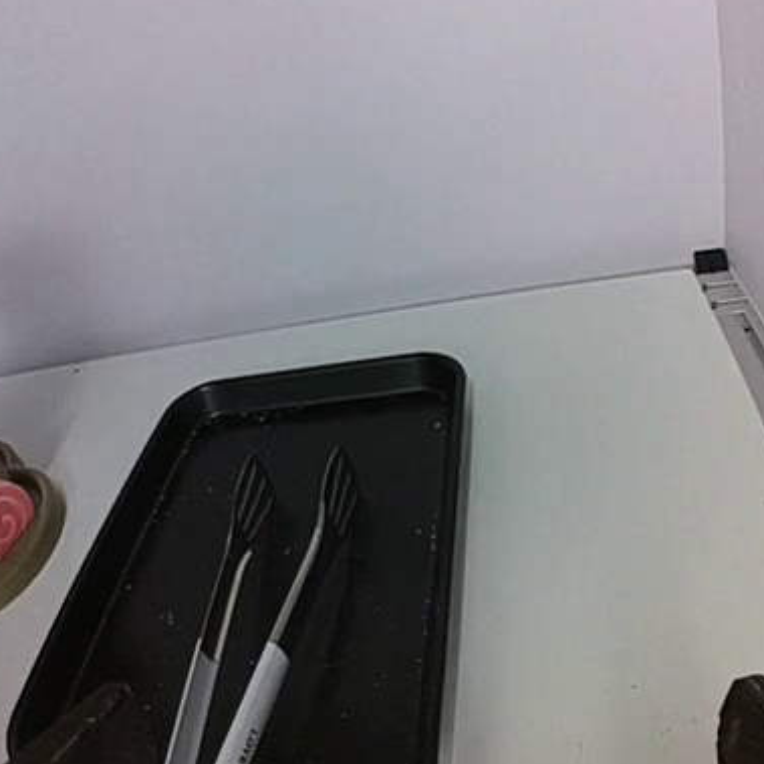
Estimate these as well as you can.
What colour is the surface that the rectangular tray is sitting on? The surface under the tray is white.
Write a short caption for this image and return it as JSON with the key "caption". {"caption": "Tongs resting in a dark rectangular tray on a white table"}
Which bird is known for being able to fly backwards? The hummingbird
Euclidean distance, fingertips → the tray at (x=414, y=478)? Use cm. 34.7 cm
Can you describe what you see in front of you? I see a pair of tongs with slotted heads lying in a rectangular tray on a table, with part of a dish holding something pink at the left edge.
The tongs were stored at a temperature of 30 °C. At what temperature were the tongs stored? 30 °C
